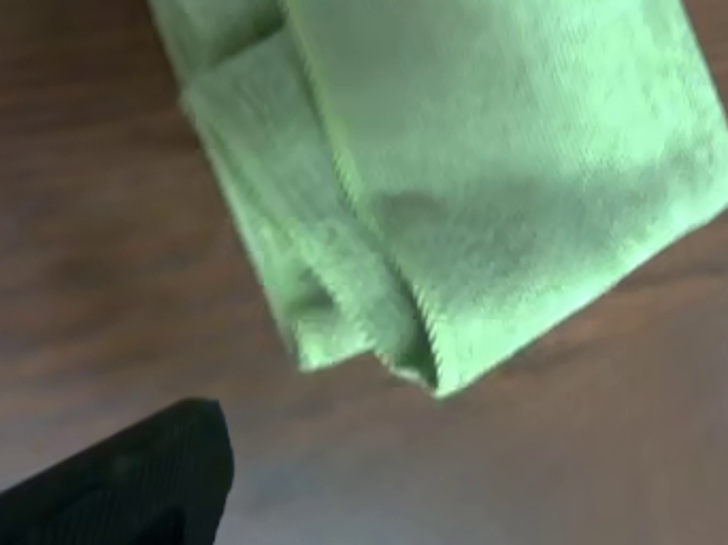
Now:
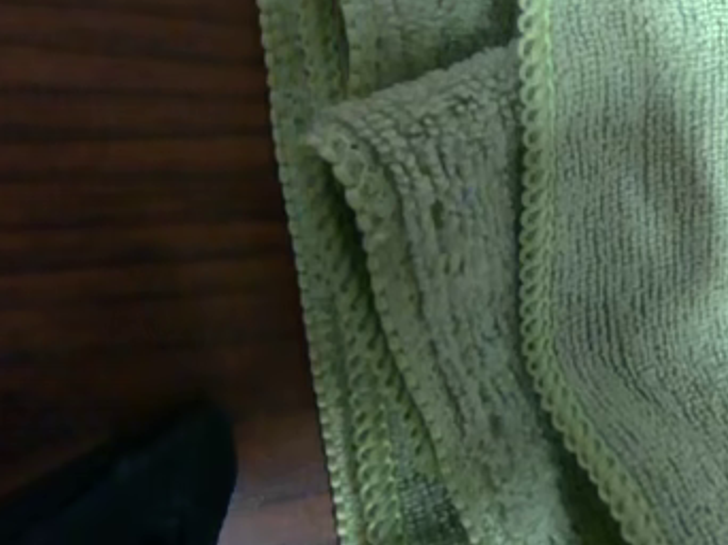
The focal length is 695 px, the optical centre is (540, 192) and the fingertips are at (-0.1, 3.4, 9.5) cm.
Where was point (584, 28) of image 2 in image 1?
[331, 7]
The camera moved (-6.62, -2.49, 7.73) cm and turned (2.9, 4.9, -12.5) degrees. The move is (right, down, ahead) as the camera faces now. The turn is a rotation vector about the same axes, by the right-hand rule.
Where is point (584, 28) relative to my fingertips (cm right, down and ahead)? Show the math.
Match in image 1: (331, 7)
Lens distortion: small
Corrected for the turn = (331, 7) rotated by (-2.9, -4.9, 12.5) degrees = (311, -8)
Disparity in x = 311 − 584 = -273 px
Pixels from centre = 311 − 540 = -229 px
Depth = (focal length × move right − pixels from centre × move ahead) / disparity = (695 × (-6.62) − (-229) × 7.73) / (-273) = (-4600.9 − (-1770.17)) / (-273) = -2830.73 / (-273) = 10.4 cm
Right of the camera = (x − centre x) × depth / focal length = (584 − 540) × 10.4 / 695 = 0.7 cm
Down from the camera = (y − centre y) × depth / focal length = (28 − 192) × 10.4 / 695 = -2.5 cm
Offset = (right, down, depth) − fingertips = (0.7, -2.5, 10.4) − (-0.1, 3.4, 9.5) = (0.8, -5.9, 0.9) cm
Between the fingers? no
